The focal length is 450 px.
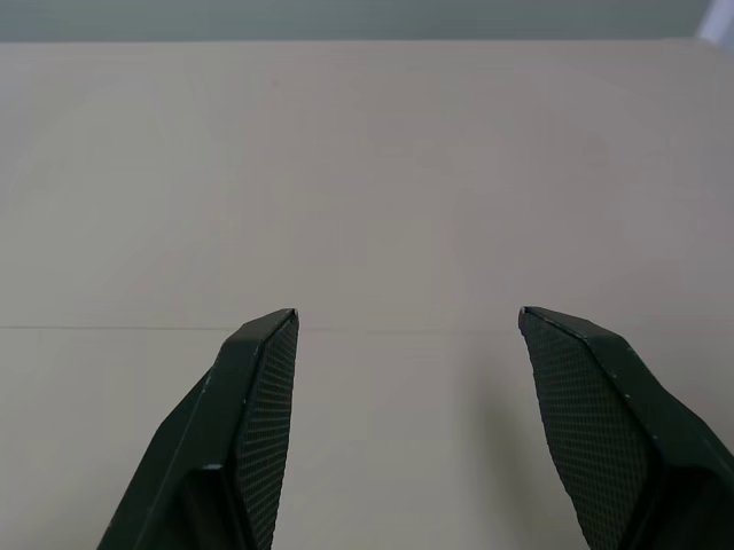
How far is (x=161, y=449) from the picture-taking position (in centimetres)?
6.1

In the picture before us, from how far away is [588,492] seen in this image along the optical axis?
7.1 centimetres

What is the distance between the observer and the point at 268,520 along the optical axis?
0.071 m

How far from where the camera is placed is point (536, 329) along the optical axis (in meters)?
0.091

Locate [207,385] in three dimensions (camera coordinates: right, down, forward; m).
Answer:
(-0.023, 0.016, 0.067)

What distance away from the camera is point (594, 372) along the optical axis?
0.230 ft

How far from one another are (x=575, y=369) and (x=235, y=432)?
0.181 feet

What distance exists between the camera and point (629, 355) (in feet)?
0.233

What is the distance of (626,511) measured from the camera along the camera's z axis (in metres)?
0.062

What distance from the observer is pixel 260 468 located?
0.220 feet

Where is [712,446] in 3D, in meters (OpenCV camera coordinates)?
(0.045, 0.022, 0.058)

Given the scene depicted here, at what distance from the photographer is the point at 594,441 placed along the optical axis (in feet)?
0.229

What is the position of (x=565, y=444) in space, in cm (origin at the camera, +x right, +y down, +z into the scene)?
(3.6, 3.0, 7.9)
